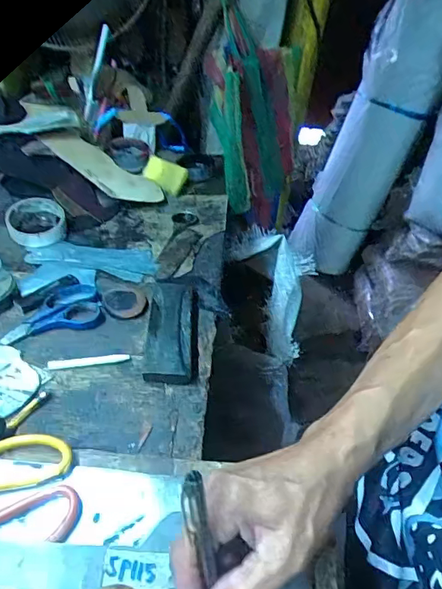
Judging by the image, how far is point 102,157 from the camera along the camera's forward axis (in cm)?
86.5

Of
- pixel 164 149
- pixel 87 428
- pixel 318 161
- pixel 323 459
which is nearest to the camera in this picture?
pixel 323 459

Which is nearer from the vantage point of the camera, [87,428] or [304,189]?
[87,428]

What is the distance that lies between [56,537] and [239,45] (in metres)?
0.784

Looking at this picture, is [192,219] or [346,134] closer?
[192,219]

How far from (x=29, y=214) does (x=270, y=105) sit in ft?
1.704

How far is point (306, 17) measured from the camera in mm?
932

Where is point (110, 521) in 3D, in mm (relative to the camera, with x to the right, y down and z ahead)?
(-84, 173, 357)

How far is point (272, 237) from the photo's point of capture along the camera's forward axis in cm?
96.7

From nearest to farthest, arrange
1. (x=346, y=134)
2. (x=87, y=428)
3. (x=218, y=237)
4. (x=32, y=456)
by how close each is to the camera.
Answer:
(x=32, y=456) < (x=87, y=428) < (x=218, y=237) < (x=346, y=134)

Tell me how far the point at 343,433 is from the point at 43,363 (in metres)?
0.335

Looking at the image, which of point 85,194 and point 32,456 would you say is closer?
point 32,456

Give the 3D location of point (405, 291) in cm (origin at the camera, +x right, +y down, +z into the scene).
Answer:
(65.5, -1.2, 166.2)

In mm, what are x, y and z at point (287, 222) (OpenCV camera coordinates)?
(340, -367, 2380)

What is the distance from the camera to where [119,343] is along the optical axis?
0.535m

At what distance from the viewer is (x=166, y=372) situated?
495 mm

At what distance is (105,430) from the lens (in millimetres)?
450

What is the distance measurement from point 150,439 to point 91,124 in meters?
0.708

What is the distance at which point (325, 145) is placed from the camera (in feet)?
8.024

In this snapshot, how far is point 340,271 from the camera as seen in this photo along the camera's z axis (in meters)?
2.023

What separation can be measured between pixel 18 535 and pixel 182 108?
1.068 metres

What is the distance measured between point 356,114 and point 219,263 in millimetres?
1293

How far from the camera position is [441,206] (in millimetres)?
1604
